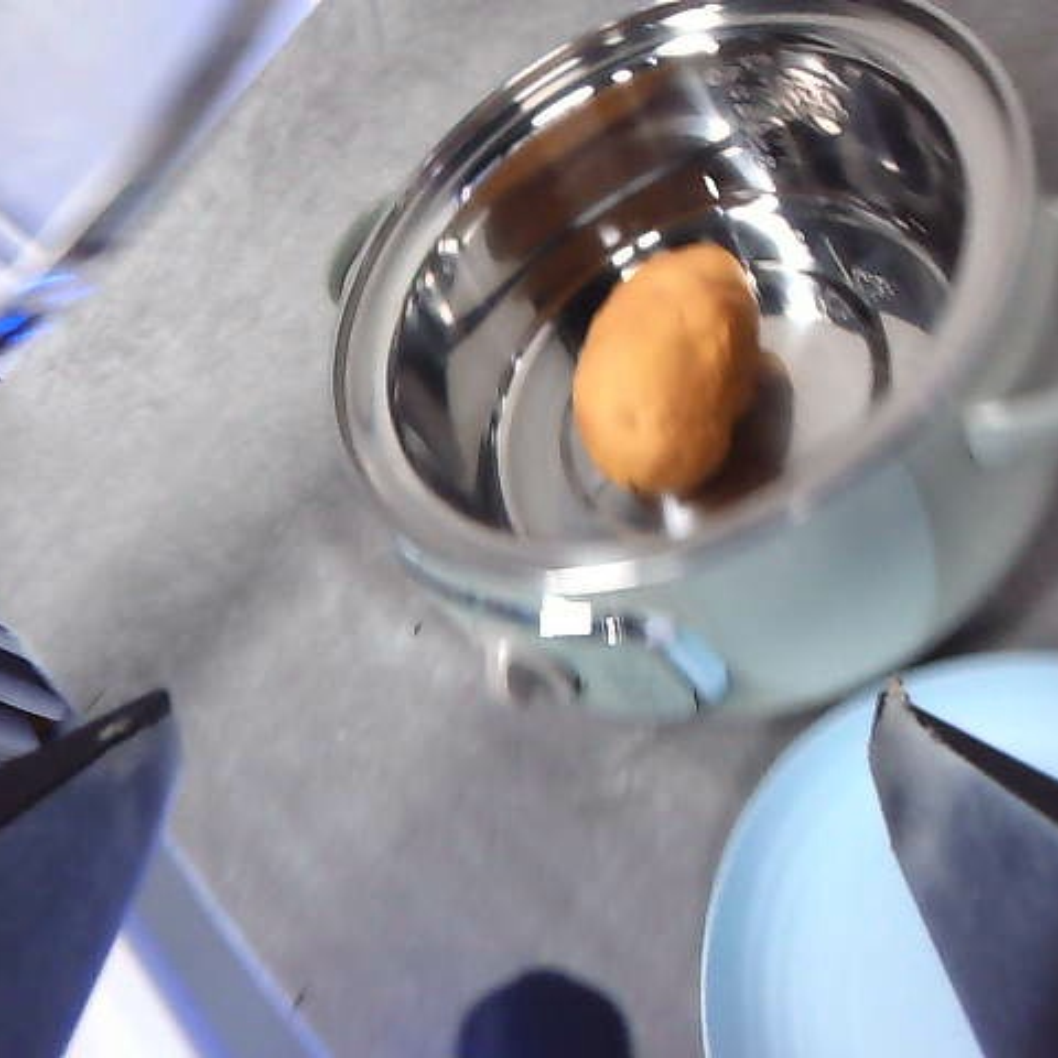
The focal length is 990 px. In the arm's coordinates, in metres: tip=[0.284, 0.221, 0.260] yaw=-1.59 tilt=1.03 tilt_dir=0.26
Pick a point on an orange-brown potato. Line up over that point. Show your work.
Orange-brown potato: at (664, 364)
Spot straight below the gripper: (833, 1004)
Offset right in the picture ≈ -0.010 m
Offset up in the picture ≈ 0.186 m
Picture right, in the arm's axes = (cos(yaw), sin(yaw)) = (cos(-1.59), sin(-1.59)) = (-0.019, -1.000)
Picture up, in the arm's axes = (-sin(yaw), cos(yaw)) = (1.000, -0.019)
Move = offset right × picture right + offset up × picture up = -0.010 × (-0.019, -1.000) + 0.186 × (1.000, -0.019) = (0.186, 0.006) m
New position = tip + move = (0.284, 0.221) + (0.186, 0.006) = (0.470, 0.227) m
Length of the move = √(0.186² + 0.006²) = 0.186 m
Lined up already (within 0.02 m)? 0.186 ≥ 0.02, so no
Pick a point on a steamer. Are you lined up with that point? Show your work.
Steamer: at (843, 596)
Spot straight below the gripper: (833, 1004)
Offset right in the picture ≈ 0.033 m
Offset up in the picture ≈ 0.095 m
Picture right, in the arm's axes = (cos(yaw), sin(yaw)) = (cos(-1.59), sin(-1.59)) = (-0.019, -1.000)
Picture up, in the arm's axes = (-sin(yaw), cos(yaw)) = (1.000, -0.019)
Move = offset right × picture right + offset up × picture up = 0.033 × (-0.019, -1.000) + 0.095 × (1.000, -0.019) = (0.094, -0.035) m
New position = tip + move = (0.284, 0.221) + (0.094, -0.035) = (0.378, 0.186) m
Length of the move = √(0.094² + (-0.035)²) = 0.100 m
Lined up (within 0.02 m)? 0.100 ≥ 0.02, so no
